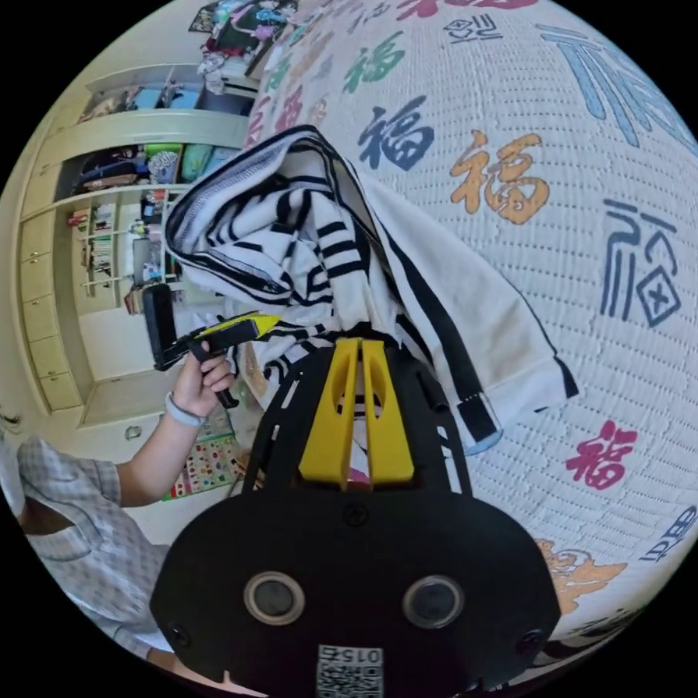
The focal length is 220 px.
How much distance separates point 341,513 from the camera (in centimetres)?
4.5

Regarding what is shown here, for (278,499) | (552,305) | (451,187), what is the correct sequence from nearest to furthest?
1. (278,499)
2. (552,305)
3. (451,187)

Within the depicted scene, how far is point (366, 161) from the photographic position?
0.157 metres

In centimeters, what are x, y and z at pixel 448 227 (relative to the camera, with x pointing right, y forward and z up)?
(6.3, 11.9, 7.8)

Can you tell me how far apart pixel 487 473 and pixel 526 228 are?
0.162 meters

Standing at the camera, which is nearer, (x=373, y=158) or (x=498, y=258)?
(x=498, y=258)

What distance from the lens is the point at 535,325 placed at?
87 millimetres

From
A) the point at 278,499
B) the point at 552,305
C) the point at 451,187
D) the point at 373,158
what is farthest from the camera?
the point at 373,158

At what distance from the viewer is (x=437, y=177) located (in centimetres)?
11.5

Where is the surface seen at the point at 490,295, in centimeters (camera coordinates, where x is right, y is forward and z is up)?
(7.7, 10.3, 2.9)

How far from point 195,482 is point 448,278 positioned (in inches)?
75.98

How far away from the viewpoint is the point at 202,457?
1.410 metres

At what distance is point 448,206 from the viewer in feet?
0.378

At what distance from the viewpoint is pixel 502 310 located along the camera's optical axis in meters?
0.099

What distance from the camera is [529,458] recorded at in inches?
3.97

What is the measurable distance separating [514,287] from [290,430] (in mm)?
130

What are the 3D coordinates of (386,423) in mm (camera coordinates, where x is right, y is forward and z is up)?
(13, 74, -26)

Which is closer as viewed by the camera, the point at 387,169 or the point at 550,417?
the point at 550,417

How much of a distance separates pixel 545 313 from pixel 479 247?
54 mm

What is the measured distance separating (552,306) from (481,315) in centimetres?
4.2

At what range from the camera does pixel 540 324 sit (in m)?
0.090

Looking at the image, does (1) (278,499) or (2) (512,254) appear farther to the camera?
(2) (512,254)

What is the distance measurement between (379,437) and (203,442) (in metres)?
2.059
